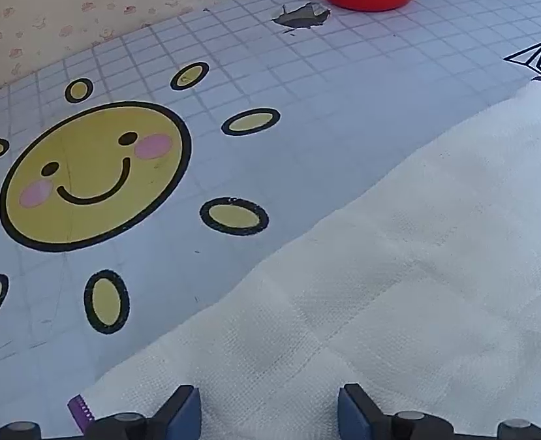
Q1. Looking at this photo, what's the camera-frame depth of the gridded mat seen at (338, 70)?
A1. 297 mm

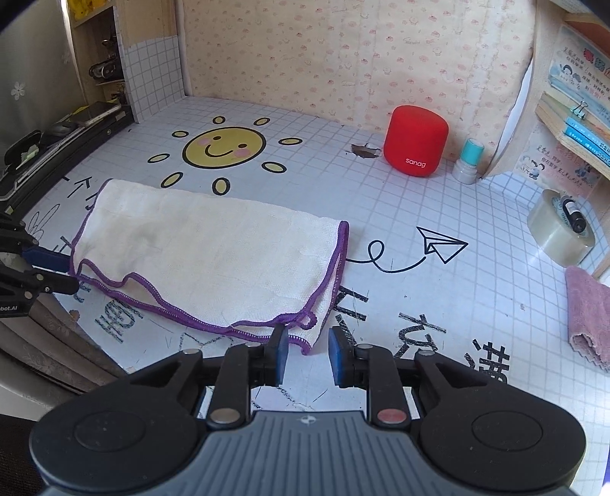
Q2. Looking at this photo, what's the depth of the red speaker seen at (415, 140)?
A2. 300 mm

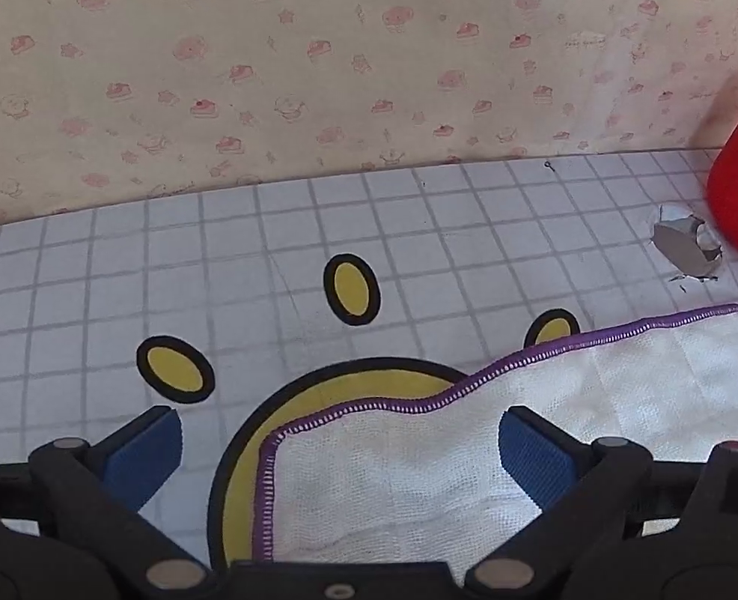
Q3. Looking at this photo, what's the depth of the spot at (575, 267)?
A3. 234 mm

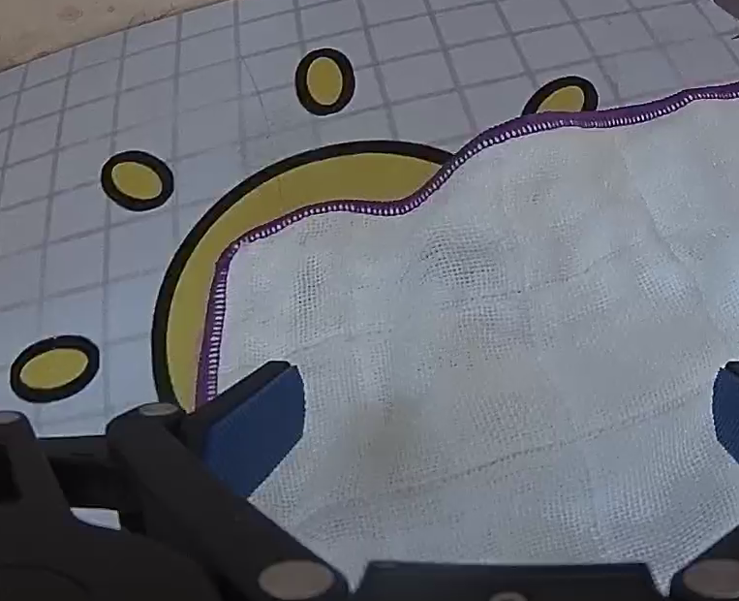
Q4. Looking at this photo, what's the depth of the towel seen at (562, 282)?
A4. 190 mm

